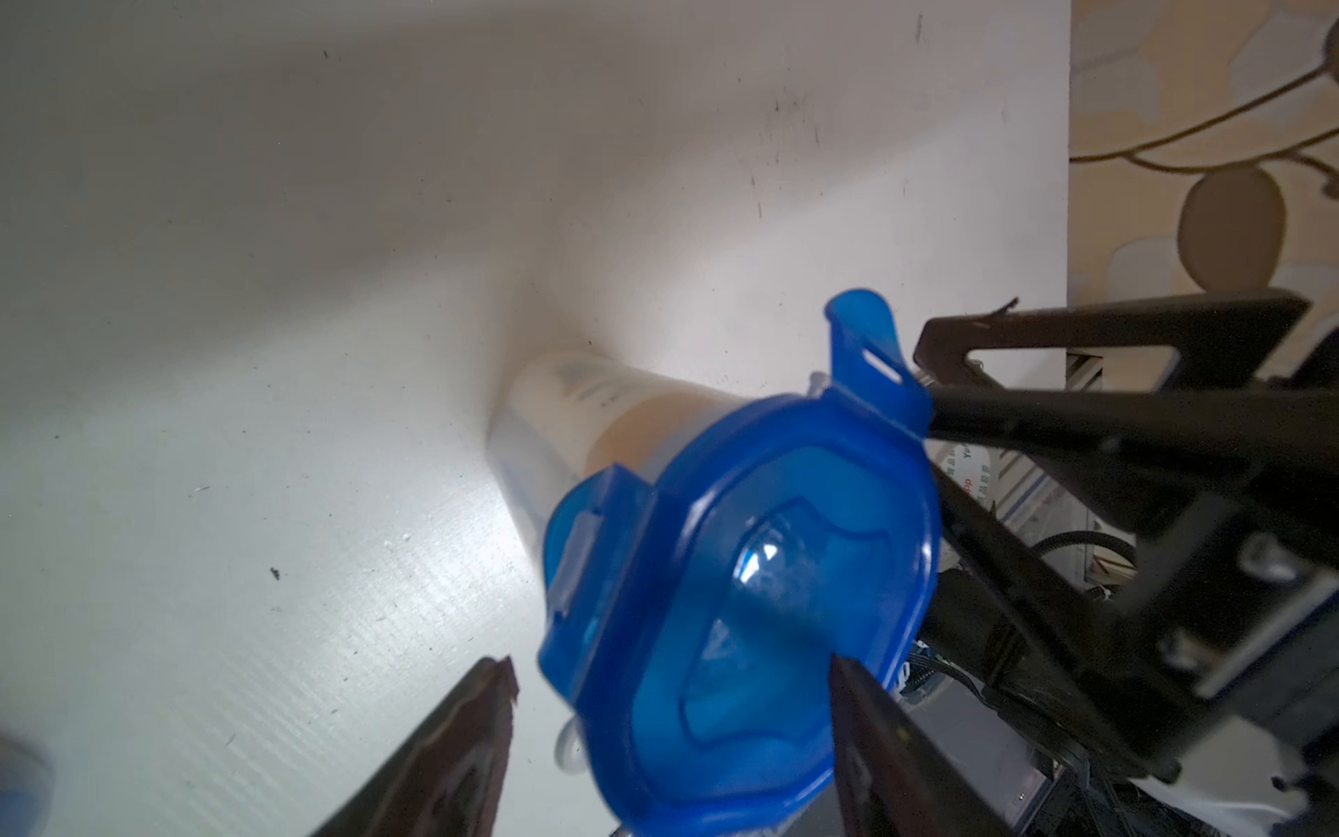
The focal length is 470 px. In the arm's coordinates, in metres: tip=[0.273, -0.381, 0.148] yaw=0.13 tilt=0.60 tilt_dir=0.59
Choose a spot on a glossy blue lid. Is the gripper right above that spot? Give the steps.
Glossy blue lid: pixel (738, 579)
Where the gripper would land: (667, 680)
Offset right in the image ≈ 0.009 m
Offset up in the image ≈ 0.024 m
Image right, in the arm's axes = (cos(yaw), sin(yaw)) = (cos(0.13), sin(0.13)) = (0.992, 0.130)
Image up, in the arm's axes = (-sin(yaw), cos(yaw)) = (-0.130, 0.992)
Move = offset right × image right + offset up × image up = 0.009 × (0.992, 0.130) + 0.024 × (-0.130, 0.992) = (0.006, 0.025) m
Target = tip + move = (0.273, -0.381) + (0.006, 0.025) = (0.279, -0.356) m
Distance to move = √(0.006² + 0.025²) = 0.026 m
Lined up (within 0.02 m)? 0.026 ≥ 0.02, so no
